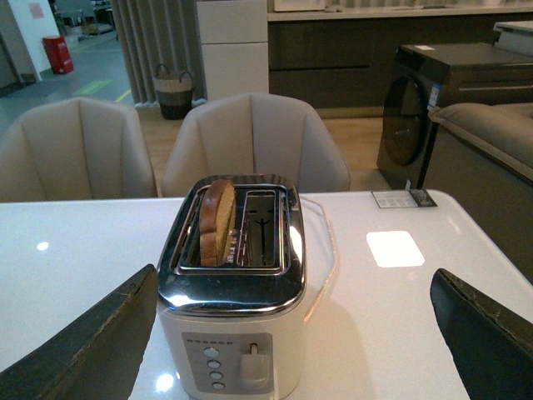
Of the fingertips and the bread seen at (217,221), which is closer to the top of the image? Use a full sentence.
The bread seen at (217,221) is nearer the top of the image than the fingertips.
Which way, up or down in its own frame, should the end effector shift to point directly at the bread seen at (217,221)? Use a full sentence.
To aim directly at the bread seen at (217,221), the end effector must shift, in its own frame, down.
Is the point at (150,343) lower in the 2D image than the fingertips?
Yes.
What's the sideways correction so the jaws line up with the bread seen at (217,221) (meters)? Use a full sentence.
Taken left-right from the claw, the bread seen at (217,221) is located 0.060 m left.
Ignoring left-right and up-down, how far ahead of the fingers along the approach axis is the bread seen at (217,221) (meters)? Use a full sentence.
To be level with the bread seen at (217,221), the gripper must still advance 0.217 m.
